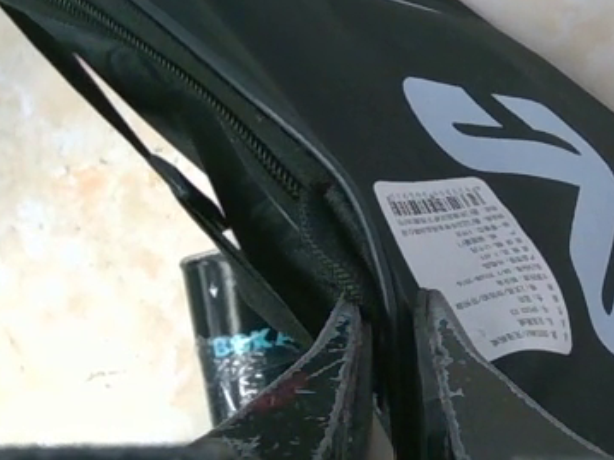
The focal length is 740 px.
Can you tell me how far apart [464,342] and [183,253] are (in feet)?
1.048

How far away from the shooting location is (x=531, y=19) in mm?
323

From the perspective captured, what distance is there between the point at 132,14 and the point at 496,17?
0.692 ft

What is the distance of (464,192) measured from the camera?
0.162 meters

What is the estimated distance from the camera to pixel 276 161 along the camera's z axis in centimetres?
15.6

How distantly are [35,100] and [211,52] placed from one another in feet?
1.108

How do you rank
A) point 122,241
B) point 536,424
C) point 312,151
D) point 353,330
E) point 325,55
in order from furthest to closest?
point 122,241
point 325,55
point 312,151
point 353,330
point 536,424

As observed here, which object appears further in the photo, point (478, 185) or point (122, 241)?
point (122, 241)

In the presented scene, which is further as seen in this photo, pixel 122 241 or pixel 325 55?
pixel 122 241

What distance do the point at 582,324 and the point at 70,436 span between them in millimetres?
377

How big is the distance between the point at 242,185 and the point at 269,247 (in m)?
0.015

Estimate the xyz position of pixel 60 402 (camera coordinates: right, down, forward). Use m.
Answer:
(-0.142, 0.101, 0.464)

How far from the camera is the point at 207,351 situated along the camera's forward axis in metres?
0.335

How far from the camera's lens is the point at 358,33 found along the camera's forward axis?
0.627ft

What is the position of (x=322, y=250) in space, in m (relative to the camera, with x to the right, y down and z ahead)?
(0.004, 0.004, 0.152)

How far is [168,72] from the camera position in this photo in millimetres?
165

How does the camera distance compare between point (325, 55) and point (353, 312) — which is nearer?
point (353, 312)

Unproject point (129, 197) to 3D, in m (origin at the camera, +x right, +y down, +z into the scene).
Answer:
(-0.098, -0.019, 0.436)

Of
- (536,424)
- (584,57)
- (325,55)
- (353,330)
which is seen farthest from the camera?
(584,57)

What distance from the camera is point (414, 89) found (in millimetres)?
181

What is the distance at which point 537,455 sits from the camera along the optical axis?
72 mm

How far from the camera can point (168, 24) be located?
0.551ft

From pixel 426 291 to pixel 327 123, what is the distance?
43 mm
